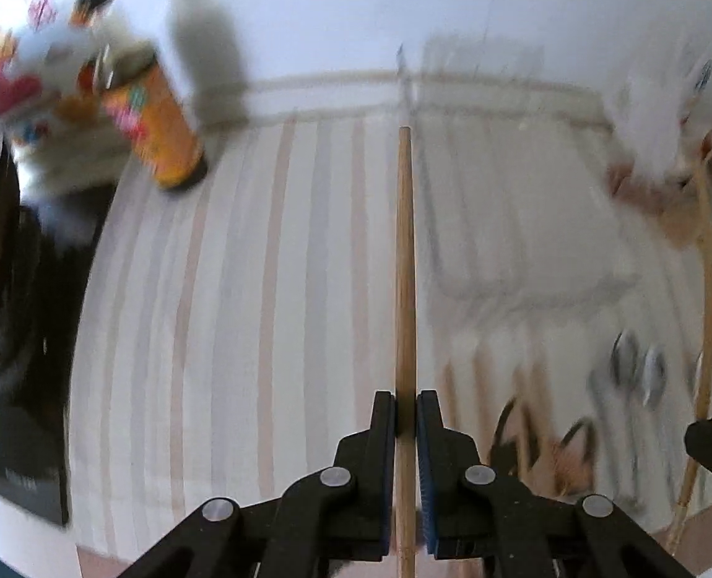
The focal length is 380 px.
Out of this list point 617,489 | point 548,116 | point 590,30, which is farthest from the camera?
point 548,116

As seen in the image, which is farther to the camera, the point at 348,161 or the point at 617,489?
the point at 348,161

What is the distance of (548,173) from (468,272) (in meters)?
0.159

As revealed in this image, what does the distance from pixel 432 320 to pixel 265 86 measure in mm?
311

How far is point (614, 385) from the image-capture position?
0.268 meters

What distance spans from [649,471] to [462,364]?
208mm

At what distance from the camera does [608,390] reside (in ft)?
0.873

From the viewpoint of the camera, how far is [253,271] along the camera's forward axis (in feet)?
1.082

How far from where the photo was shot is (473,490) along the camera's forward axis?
7.0 centimetres

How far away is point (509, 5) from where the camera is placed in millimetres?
273

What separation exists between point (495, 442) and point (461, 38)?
383mm

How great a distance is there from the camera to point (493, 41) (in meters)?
0.318

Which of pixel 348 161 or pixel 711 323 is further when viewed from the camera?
pixel 348 161

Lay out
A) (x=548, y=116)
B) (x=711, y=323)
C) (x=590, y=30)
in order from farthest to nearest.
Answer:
(x=548, y=116), (x=590, y=30), (x=711, y=323)

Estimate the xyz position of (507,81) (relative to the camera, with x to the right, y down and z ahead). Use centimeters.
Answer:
(16.3, -23.8, 36.0)

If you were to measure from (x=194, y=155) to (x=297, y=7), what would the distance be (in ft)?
0.595

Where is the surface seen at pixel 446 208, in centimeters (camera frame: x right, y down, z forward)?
(8.3, -7.5, 34.1)

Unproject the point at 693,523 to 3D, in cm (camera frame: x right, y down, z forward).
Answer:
(31.4, 22.6, 19.9)

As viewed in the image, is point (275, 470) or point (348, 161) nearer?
point (275, 470)

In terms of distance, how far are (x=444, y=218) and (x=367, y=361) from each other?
0.146 meters

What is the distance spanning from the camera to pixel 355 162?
37.1 centimetres

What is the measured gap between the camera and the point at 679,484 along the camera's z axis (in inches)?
8.71

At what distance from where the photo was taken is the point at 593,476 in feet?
0.786
